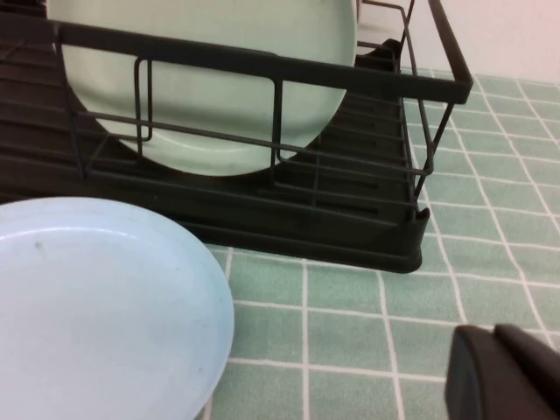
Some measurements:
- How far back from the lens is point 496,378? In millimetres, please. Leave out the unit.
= 88
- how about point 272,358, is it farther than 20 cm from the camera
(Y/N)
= Y.
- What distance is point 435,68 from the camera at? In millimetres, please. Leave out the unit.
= 613
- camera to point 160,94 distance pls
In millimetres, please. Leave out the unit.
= 385
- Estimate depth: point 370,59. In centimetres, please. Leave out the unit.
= 56.3
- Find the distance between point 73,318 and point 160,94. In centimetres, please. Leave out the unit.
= 17.3
